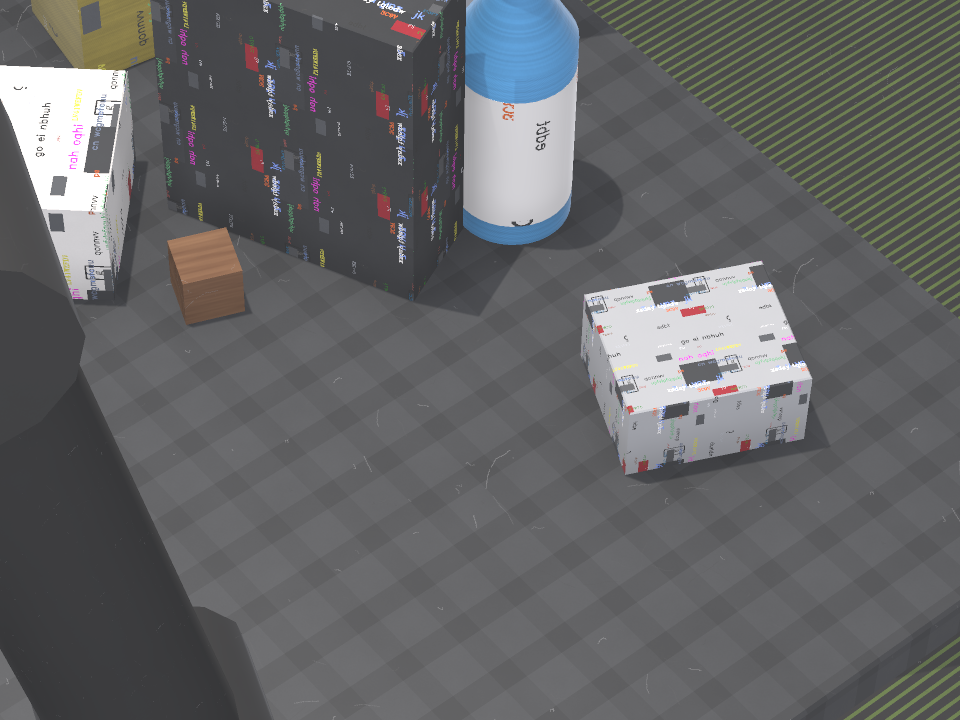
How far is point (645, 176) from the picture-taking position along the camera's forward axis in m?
1.87

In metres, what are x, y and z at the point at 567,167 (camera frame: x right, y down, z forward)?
(0.048, -0.106, 1.813)

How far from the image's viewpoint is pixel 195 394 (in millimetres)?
1762

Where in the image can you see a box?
(694, 367)

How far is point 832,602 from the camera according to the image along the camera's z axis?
5.508ft

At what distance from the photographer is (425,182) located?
1.75 metres

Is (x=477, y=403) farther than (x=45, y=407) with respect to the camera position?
Yes

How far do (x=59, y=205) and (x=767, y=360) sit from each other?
38.3cm

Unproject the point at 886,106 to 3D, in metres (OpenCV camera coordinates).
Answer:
(0.366, -0.228, 2.967)

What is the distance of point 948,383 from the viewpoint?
1.77m

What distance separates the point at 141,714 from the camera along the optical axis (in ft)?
4.42

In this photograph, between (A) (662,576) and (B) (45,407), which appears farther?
(A) (662,576)

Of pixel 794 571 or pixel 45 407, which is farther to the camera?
pixel 794 571

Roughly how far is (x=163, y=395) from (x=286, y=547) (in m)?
0.12

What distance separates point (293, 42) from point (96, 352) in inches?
8.32

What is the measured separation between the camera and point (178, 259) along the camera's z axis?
1779 mm

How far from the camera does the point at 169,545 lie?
1697 millimetres

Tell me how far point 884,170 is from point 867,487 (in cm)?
122.2
